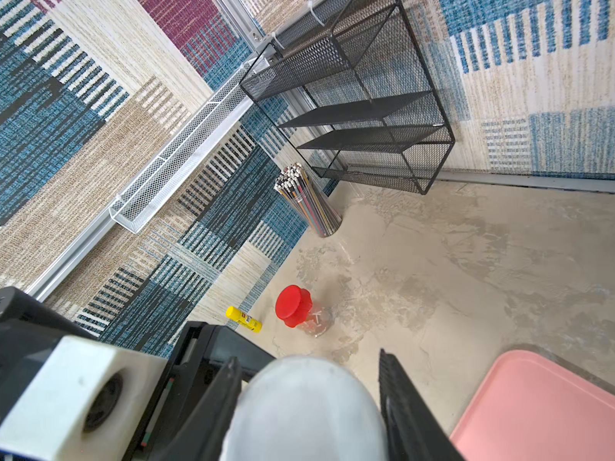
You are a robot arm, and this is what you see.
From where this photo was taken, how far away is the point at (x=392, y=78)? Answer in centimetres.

50.7 centimetres

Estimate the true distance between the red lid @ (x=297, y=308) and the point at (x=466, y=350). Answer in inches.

10.6 inches

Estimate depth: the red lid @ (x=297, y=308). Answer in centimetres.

47.5 centimetres

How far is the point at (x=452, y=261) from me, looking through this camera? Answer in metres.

0.454 metres

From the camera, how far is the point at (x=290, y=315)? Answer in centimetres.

47.7 centimetres

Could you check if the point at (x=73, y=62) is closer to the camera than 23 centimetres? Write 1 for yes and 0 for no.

0

